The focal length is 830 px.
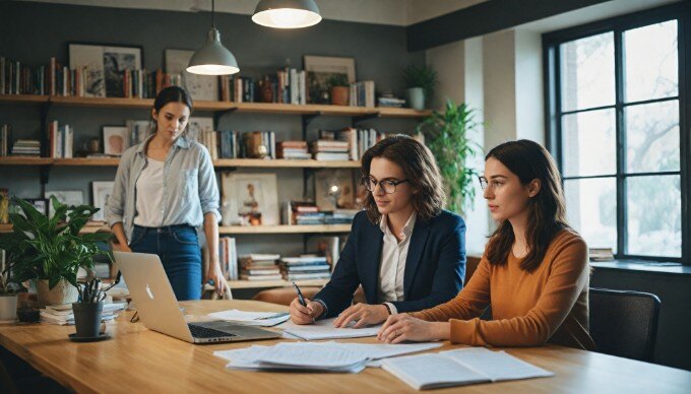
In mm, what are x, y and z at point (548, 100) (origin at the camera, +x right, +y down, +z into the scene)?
(1439, -689, 5883)

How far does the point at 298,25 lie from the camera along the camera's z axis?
11.7ft

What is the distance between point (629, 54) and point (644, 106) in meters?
0.37

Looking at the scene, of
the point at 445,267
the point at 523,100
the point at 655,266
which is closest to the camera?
the point at 445,267

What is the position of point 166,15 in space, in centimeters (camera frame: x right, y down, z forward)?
(-123, -124, 569)

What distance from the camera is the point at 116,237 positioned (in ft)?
11.7

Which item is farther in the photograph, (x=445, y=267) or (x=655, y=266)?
(x=655, y=266)

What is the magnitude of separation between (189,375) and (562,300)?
3.11ft

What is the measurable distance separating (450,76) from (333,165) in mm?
1155

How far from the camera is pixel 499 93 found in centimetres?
598

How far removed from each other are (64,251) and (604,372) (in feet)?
5.84

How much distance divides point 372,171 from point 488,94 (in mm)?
3494

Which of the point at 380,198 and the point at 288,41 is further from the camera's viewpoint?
the point at 288,41

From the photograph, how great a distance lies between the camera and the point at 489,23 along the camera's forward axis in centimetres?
563

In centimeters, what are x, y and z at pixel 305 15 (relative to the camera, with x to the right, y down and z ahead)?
(-17, -77, 354)

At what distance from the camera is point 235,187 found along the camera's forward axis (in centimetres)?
588

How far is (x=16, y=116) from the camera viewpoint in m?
5.30

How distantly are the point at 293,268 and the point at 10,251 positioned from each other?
10.3 ft

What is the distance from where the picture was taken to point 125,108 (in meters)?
5.57

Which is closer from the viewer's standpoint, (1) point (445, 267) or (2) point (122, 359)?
(2) point (122, 359)

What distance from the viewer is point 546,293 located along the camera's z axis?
2.11m

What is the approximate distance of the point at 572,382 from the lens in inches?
63.9

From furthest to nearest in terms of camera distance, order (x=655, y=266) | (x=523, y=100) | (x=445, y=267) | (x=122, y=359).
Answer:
(x=523, y=100) > (x=655, y=266) > (x=445, y=267) > (x=122, y=359)
